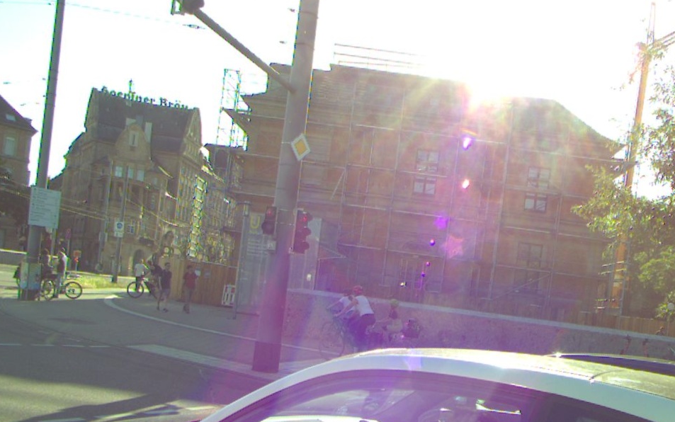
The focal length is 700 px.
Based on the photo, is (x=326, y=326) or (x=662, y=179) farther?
(x=326, y=326)

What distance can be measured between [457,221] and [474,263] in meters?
2.69

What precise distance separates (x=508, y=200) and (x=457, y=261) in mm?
4400

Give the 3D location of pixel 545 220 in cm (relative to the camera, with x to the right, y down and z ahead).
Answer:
(1120, 43, 3684)

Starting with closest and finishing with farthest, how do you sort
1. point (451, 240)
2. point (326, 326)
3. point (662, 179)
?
point (662, 179) → point (326, 326) → point (451, 240)

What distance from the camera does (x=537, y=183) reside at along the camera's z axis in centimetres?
3764

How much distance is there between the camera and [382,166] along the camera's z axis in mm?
37876

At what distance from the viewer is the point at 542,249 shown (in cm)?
3735

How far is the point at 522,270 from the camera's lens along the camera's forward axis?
119 ft

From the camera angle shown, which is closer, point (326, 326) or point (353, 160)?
point (326, 326)

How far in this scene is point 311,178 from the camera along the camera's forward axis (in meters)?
39.3

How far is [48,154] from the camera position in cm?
2566

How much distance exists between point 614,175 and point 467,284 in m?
27.9

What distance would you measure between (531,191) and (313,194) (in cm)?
1174

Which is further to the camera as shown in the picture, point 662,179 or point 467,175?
point 467,175

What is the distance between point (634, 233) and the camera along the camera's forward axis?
10188mm

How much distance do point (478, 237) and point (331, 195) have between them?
27.3ft

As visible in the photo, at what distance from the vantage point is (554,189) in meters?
37.6

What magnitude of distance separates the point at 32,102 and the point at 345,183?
54.1 ft

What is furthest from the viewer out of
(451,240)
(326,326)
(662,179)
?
(451,240)

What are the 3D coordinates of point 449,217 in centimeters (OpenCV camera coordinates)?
(586, 32, 3617)

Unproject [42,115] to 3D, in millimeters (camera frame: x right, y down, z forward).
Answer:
(-9942, -3041, 25729)

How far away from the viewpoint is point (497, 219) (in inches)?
1483
